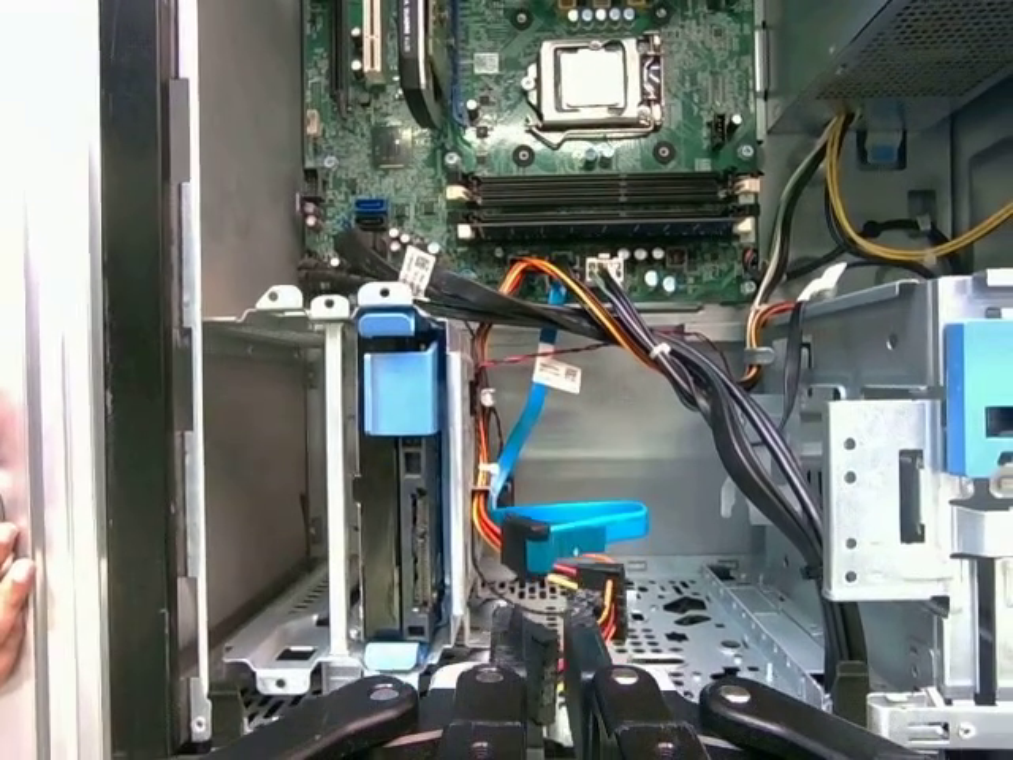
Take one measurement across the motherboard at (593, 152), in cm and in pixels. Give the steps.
Real span ≈ 24.2 cm
Endpoints: (304, 152), (755, 152)
Span in pixels = 755 - 304 = 451 px
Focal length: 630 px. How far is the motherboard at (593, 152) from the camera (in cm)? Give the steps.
Depth = focal length × real span / span in pixels = 630 × 24.2 / 451 = 33.8 cm
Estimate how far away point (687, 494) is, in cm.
35.2
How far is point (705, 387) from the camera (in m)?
0.27
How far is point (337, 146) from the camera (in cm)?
33.9
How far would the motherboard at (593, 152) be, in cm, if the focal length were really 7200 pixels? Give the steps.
Depth = focal length × real span / span in pixels = 7200 × 24.2 / 451 = 386.3 cm
